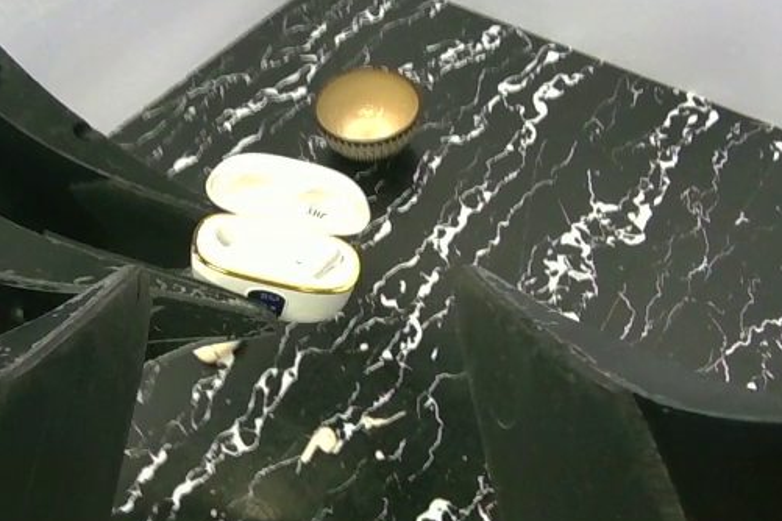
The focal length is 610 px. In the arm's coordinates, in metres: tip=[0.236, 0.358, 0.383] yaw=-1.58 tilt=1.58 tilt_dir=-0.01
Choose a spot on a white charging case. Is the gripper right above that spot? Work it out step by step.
White charging case: pixel (275, 251)
Spot straight below the gripper: below the image
Offset right in the image ~ -0.011 m
Offset up in the image ~ 0.029 m
Image right, in the arm's axes = (cos(yaw), sin(yaw)) = (cos(-1.58), sin(-1.58)) = (-0.009, -1.000)
Image up, in the arm's axes = (-sin(yaw), cos(yaw)) = (1.000, -0.009)
Move = offset right * image right + offset up * image up = -0.011 * (-0.009, -1.000) + 0.029 * (1.000, -0.009) = (0.029, 0.011) m
Goal = tip + move = (0.236, 0.358) + (0.029, 0.011) = (0.265, 0.369) m
Distance to move = sqrt(0.029**2 + 0.011**2) = 0.031 m
Lined up (within 0.02 m)? 0.031 >= 0.02, so no
